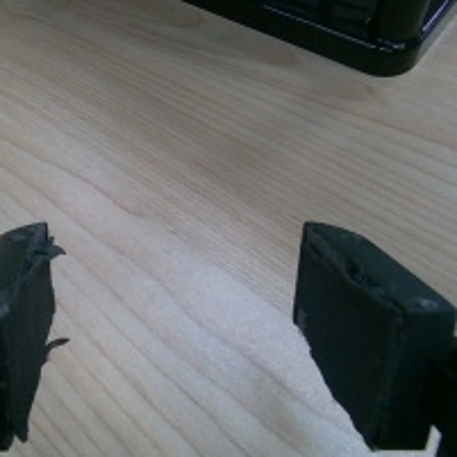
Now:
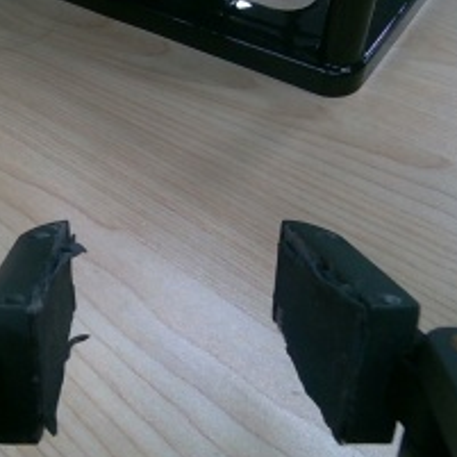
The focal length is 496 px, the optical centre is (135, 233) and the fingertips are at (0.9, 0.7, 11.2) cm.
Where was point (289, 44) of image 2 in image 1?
[327, 14]
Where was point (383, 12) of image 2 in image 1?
out of view
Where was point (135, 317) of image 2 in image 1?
[161, 311]
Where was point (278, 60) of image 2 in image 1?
[325, 35]
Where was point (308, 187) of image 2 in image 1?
[353, 176]
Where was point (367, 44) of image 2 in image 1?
[425, 18]
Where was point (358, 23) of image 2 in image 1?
out of view
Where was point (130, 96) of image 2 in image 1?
[160, 71]
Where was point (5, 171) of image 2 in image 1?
[25, 149]
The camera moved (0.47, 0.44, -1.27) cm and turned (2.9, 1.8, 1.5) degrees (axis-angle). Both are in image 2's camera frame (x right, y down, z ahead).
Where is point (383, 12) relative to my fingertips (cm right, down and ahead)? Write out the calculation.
Same point in image 1: out of view, so can't triangulate
Depth ≈ 21.5 cm
Right of the camera ≈ 10.9 cm
Down from the camera ≈ -9.7 cm
Offset = (right, down, depth) - fingertips = (10.9, -9.7, 21.5) - (0.9, 0.7, 11.2) = (10.0, -10.4, 10.3) cm
Is that point where the fingertips would close? no
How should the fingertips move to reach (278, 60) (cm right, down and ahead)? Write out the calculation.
Same point in image 1: (325, 35)
Lens distortion: small
With the camera's turn undone = (325, 35) rotated by (-2.9, -1.8, -1.5) degrees = (299, 61)
Shift in x = 299 - 278 = 21 px
Pixels from centre = 299 - 135 = 164 px
Depth = (focal length × move right - pixels from centre × move ahead) / shift = (496 × 0.47 - 164 × (-1.27)) / 21 = (233.12 - (-208.28)) / 21 = 441.4 / 21 = 21.0 cm
Right of the camera = (x - centre x) × depth / focal length = (278 - 135) × 21.0 / 496 = 6.1 cm
Down from the camera = (y - centre y) × depth / focal length = (60 - 233) × 21.0 / 496 = -7.3 cm
Offset = (right, down, depth) - fingertips = (6.1, -7.3, 21.0) - (0.9, 0.7, 11.2) = (5.2, -8.0, 9.8) cm
Is that point where the fingertips would close? no
